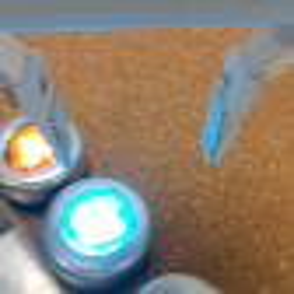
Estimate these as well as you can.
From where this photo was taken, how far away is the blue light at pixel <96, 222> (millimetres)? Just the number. 221
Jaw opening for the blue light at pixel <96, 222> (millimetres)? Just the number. 44
